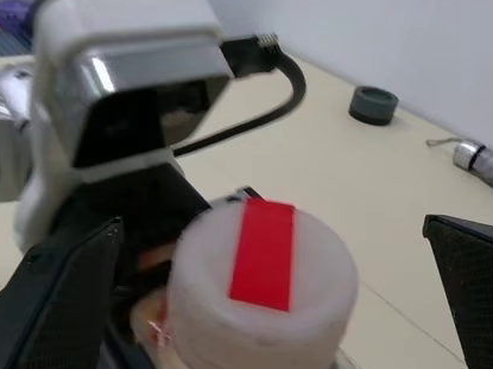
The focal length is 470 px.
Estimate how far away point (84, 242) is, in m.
0.08
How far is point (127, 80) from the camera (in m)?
0.11
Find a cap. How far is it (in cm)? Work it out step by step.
Position in the image: (265, 271)
Endpoints: (170, 279), (347, 323)
Size in pixels = √((347 - 170)² + (323 - 279)²) = 182 px
Physical size ≈ 3.8 cm
Depth = focal length × physical size / size in pixels = 470 × 3.8 / 182 = 9.8 cm
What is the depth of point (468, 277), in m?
0.09
